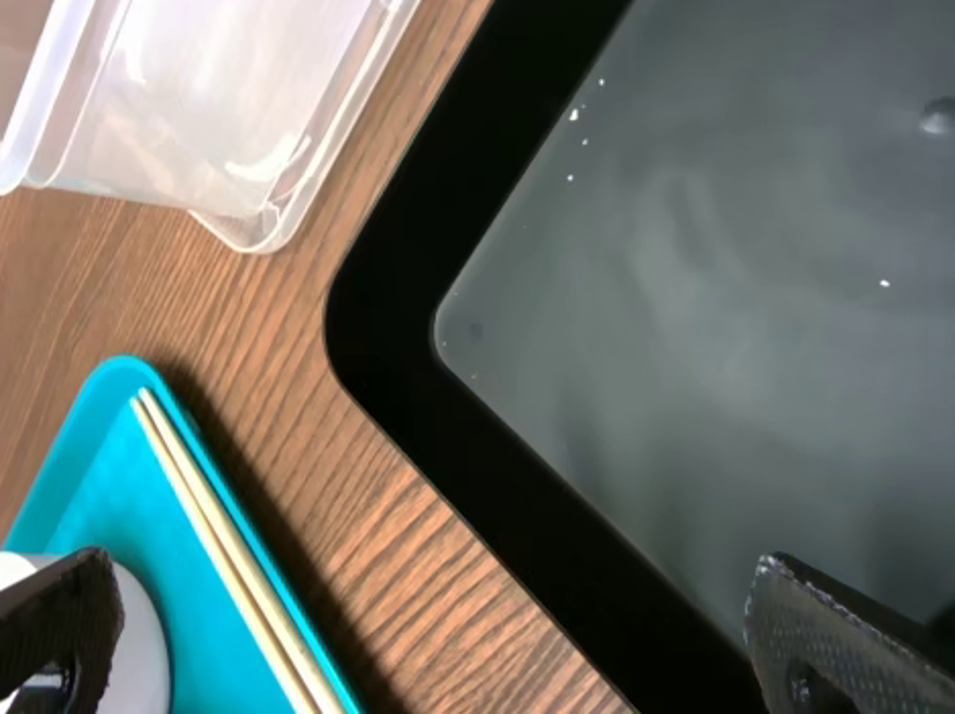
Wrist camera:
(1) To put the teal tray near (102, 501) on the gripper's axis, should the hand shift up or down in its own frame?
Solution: down
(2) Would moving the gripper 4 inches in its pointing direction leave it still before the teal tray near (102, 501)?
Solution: yes
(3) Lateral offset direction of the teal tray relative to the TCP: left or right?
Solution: left
